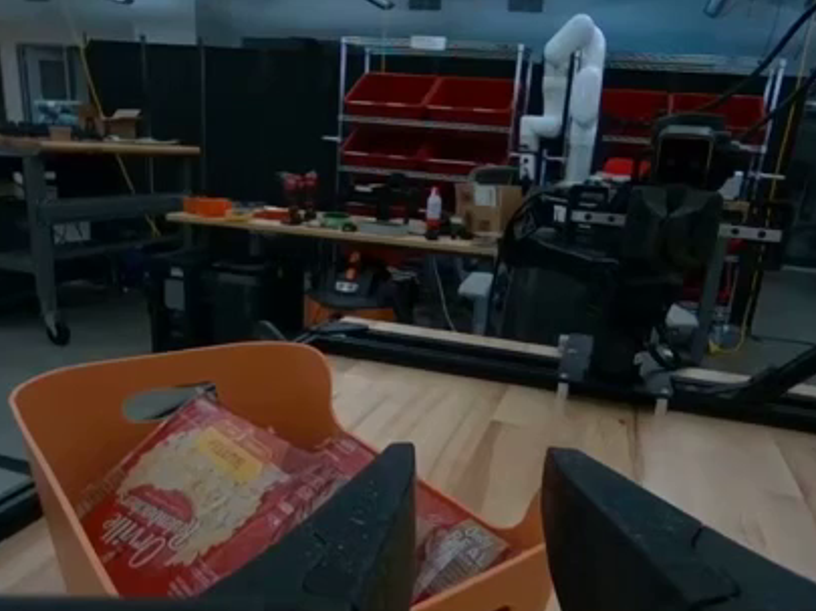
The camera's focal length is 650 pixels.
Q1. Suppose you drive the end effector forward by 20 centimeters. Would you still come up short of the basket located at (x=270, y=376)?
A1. Yes.

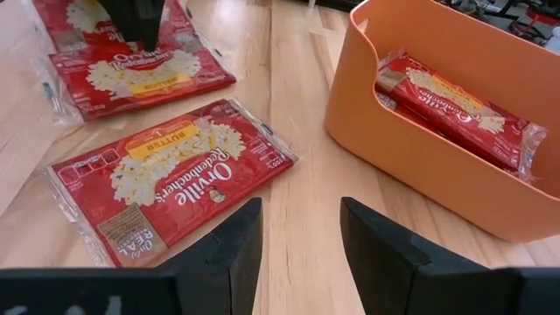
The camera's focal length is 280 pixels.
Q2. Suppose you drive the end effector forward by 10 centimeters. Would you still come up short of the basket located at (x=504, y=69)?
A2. Yes.

